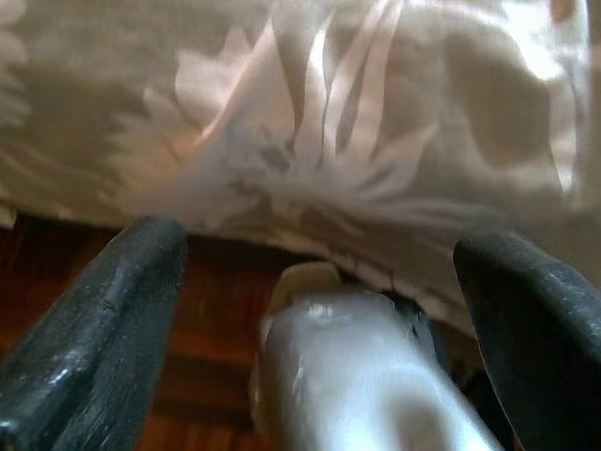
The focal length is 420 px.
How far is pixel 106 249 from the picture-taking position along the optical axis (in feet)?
0.250

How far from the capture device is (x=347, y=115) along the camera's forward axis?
14.1cm

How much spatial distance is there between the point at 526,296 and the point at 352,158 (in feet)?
0.292

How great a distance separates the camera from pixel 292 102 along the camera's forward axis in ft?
0.456

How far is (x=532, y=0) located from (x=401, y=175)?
7.0 cm

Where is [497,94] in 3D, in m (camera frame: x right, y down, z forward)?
(0.066, -0.044, 0.138)

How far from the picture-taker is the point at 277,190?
179 millimetres

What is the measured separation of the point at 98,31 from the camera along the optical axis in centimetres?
12.9

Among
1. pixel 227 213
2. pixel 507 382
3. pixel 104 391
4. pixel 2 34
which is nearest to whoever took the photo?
pixel 104 391

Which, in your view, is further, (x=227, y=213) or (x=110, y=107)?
(x=227, y=213)

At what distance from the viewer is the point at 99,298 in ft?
0.201

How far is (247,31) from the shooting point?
5.13 inches

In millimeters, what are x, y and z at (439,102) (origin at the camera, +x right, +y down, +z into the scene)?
(47, -42, 140)

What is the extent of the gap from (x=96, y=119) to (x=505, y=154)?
0.149 m

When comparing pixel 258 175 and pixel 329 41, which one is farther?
pixel 258 175

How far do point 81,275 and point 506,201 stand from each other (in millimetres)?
151

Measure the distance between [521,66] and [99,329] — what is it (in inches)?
5.67

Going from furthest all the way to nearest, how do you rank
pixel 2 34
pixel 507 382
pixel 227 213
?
pixel 227 213 > pixel 2 34 > pixel 507 382

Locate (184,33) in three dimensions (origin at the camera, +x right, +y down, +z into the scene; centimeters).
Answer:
(-3.7, -6.1, 13.0)

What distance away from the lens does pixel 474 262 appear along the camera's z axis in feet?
0.302

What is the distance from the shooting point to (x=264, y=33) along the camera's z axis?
0.429ft

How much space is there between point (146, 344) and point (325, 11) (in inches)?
4.40

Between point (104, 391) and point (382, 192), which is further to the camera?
point (382, 192)
